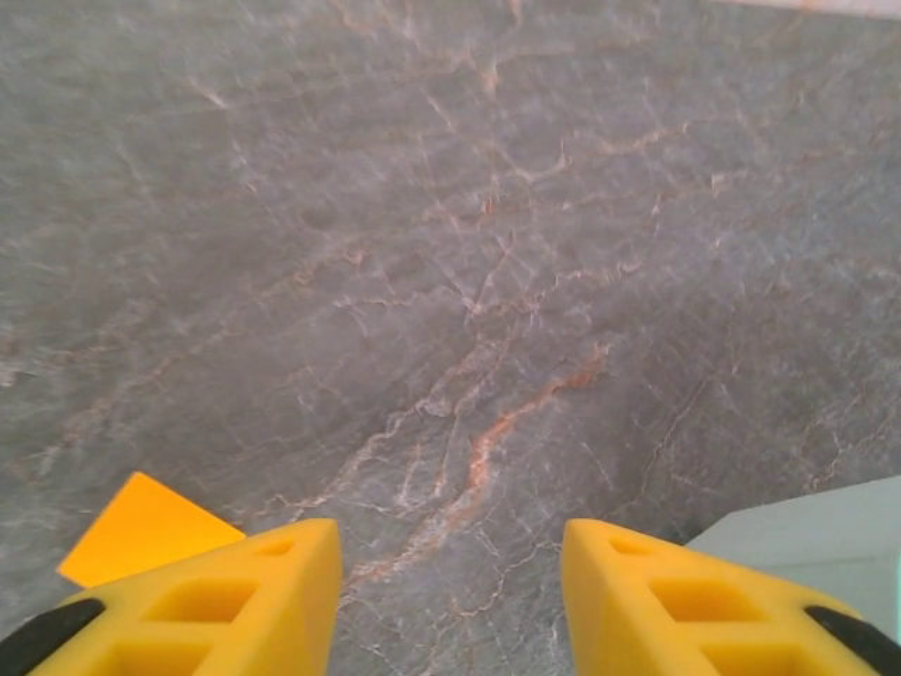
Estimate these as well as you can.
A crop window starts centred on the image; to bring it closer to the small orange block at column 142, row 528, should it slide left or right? Left
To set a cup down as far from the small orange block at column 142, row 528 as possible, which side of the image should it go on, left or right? Right
